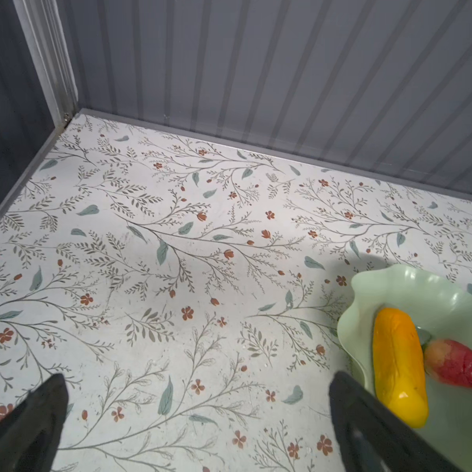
Moving the yellow fruit located at (398, 368) away from the photo's centre by pushing: which side is the pusher on, left or right?
=> left
If this photo were mirrored horizontally, on which side of the yellow fruit located at (398, 368) would the gripper appear, left or right?
=> right
